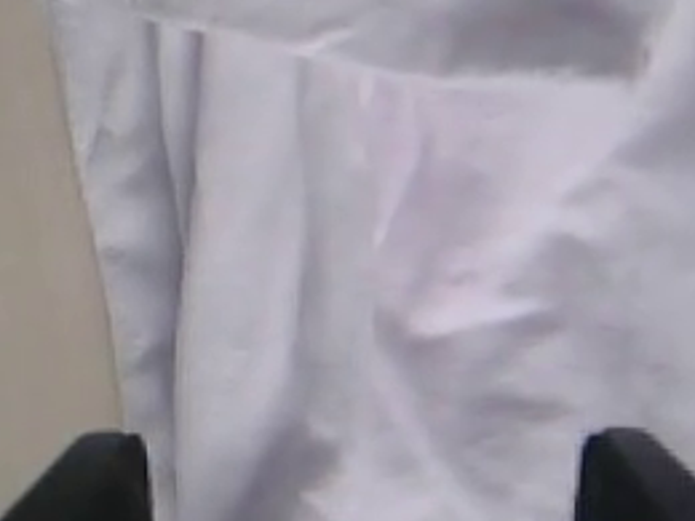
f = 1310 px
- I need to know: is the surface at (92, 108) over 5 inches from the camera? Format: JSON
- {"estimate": true}
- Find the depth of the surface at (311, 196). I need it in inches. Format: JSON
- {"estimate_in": 8.5}
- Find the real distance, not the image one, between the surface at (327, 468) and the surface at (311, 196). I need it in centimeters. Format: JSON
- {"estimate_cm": 4.5}
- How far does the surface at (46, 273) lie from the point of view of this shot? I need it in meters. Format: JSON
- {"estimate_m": 0.231}
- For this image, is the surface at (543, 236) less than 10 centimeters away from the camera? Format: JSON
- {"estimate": false}
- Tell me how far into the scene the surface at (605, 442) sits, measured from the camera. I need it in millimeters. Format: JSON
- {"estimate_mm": 115}
